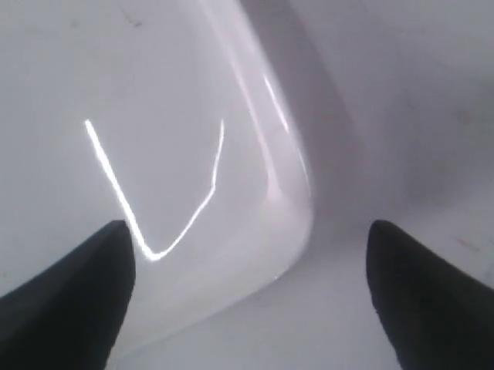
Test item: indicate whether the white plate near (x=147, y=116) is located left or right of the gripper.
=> left
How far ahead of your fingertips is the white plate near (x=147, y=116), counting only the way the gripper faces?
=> about 75 mm
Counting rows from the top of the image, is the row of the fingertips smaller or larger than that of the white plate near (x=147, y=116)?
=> larger
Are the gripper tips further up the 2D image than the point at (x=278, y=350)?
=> yes
